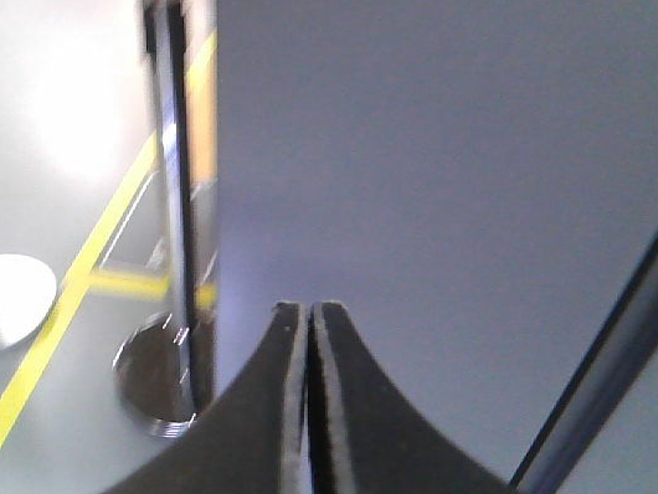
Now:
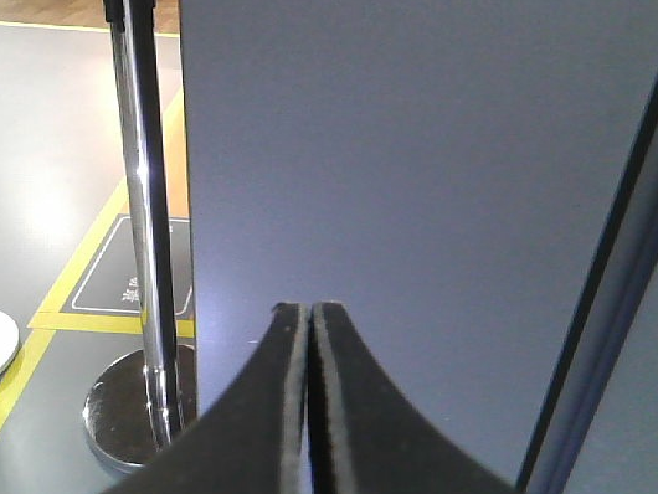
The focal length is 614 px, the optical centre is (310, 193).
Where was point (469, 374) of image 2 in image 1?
[464, 419]
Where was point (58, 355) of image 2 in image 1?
[92, 310]
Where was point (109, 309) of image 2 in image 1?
[139, 267]
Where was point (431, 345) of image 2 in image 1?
[431, 395]
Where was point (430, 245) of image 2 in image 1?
[436, 320]
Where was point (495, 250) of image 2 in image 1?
[496, 328]
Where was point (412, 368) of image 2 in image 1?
hidden
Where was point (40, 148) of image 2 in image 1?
[74, 91]
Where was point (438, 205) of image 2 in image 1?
[446, 290]
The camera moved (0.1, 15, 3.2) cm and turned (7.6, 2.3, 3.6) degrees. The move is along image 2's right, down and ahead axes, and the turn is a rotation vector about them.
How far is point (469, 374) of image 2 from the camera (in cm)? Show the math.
Same point in image 1: (464, 419)
Lens distortion: small
Corrected for the turn = (464, 419) rotated by (-7.6, -2.3, -3.6) degrees = (463, 504)
Disparity in y = 504 − 374 = 130 px
Pixels from centre = 504 − 193 = 311 px
Depth = (focal length × move down − pixels from centre × move ahead) / disparity = (614 × 15 − 311 × 3.2) / 130 = (9210 − 995.2) / 130 = 8214.8 / 130 = 63.2 cm
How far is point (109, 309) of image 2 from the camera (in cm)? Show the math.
Same point in image 1: (139, 267)
Lens distortion: small
Corrected for the turn = (139, 267) rotated by (-7.6, -2.3, -3.6) degrees = (115, 365)
Disparity in y = 365 − 309 = 56 px
Pixels from centre = 365 − 193 = 172 px
Depth = (focal length × move down − pixels from centre × move ahead) / disparity = (614 × 15 − 172 × 3.2) / 56 = (9210 − 550.4) / 56 = 8659.6 / 56 = 154.6 cm
